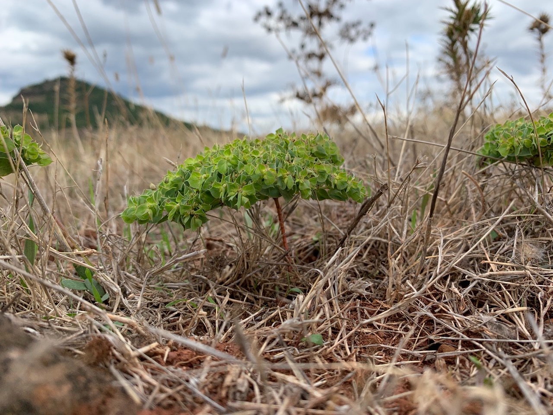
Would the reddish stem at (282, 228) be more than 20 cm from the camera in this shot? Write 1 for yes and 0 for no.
1
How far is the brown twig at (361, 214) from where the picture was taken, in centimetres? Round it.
Its depth is about 34 cm.
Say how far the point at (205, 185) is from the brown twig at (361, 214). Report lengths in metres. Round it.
I'd say 0.10 m.
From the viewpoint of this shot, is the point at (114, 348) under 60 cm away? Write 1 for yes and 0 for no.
1
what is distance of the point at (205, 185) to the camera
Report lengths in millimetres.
Looks like 316 mm.
